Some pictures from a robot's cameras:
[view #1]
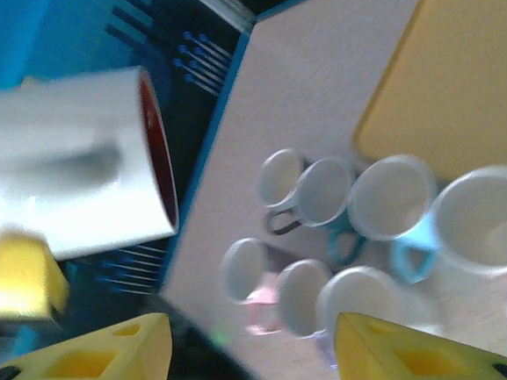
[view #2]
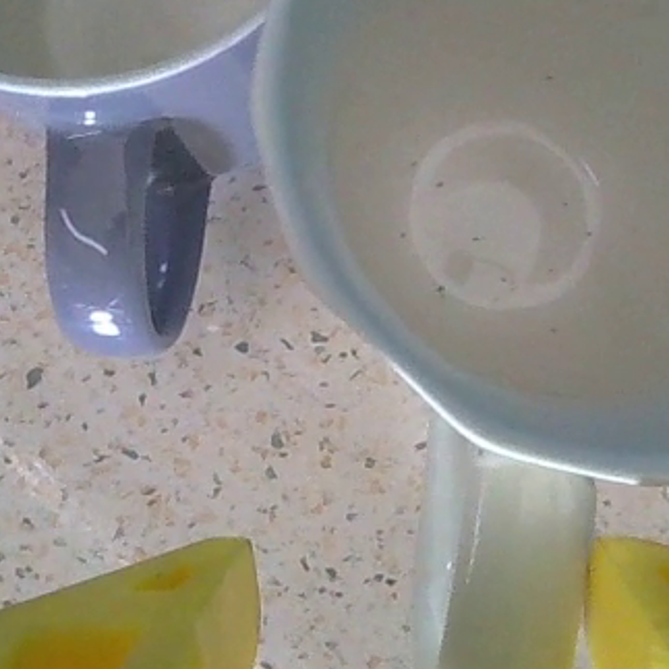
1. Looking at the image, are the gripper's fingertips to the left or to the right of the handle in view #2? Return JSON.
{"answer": "right"}
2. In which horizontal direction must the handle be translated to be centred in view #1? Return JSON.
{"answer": "left"}
